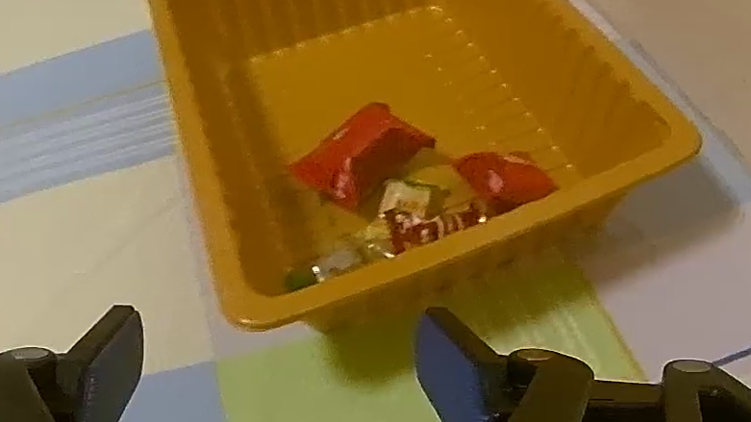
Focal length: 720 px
What does the red snack pack at (374, 140) measure across? Tell me briefly.
Answer:
For the red snack pack at (374, 140), the width is 1.4in.
Order the red snack pack at (374, 140) and the orange plastic tray at (412, 11) by distance to the camera: which is closest? Use a full sentence.
Answer:
The nearer to the camera, of the red snack pack at (374, 140) and the orange plastic tray at (412, 11), is the red snack pack.
How long is the red snack pack at (374, 140) in actual size? Use a full sentence.
Answer:
The estimated length of the red snack pack at (374, 140) is 2.2in.
